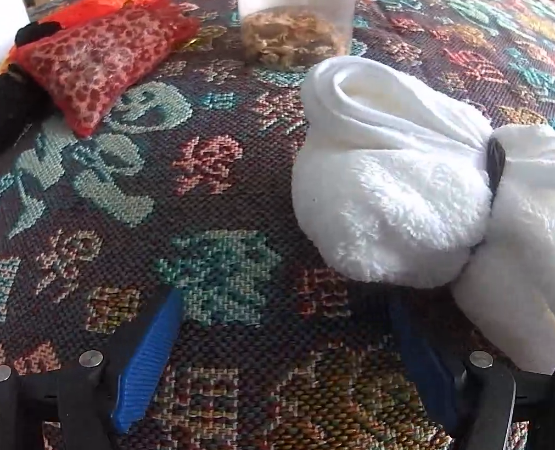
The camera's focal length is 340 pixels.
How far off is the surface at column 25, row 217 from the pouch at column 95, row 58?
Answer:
Approximately 108 millimeters.
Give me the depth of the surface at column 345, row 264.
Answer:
That's 84 millimeters.
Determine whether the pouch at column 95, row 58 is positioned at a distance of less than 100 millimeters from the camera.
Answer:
Nope.
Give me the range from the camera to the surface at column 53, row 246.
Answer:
139 millimeters from the camera.
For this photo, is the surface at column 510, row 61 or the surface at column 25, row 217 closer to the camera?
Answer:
Closer: the surface at column 25, row 217
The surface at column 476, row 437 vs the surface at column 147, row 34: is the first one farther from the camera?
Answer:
Nope.
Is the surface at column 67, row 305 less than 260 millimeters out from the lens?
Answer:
Yep.
